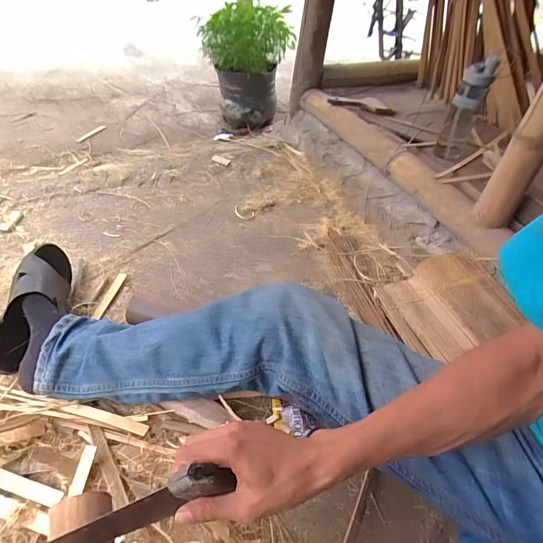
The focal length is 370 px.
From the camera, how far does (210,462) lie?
340 millimetres

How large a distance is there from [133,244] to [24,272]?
0.27 meters

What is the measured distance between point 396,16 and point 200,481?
157.5cm

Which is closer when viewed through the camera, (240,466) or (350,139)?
(240,466)

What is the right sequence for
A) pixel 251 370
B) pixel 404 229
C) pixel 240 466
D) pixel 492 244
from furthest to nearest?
1. pixel 404 229
2. pixel 492 244
3. pixel 251 370
4. pixel 240 466

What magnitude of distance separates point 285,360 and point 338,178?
2.644 ft

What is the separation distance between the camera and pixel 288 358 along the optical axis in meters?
0.48

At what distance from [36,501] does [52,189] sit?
0.80 meters

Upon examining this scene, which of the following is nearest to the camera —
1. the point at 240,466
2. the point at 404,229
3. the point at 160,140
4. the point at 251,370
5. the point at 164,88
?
the point at 240,466

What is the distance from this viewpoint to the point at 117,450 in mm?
578

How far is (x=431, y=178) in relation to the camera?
896mm

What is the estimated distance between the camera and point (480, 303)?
709 mm

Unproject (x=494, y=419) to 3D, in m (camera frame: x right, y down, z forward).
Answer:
(0.205, 0.136, 0.344)

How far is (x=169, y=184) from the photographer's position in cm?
110.8

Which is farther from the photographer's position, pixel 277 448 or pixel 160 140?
pixel 160 140

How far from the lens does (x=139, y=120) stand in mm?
1496

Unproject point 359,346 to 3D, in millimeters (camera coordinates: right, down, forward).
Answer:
(111, 94, 470)

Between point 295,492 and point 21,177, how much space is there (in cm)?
117.2

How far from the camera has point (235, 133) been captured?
1.45 m

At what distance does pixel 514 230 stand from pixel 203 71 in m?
1.71

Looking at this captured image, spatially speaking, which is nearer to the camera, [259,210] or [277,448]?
[277,448]

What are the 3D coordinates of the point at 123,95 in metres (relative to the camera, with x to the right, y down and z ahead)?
(-0.644, -0.763, 1.626)

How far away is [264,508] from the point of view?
32.6cm
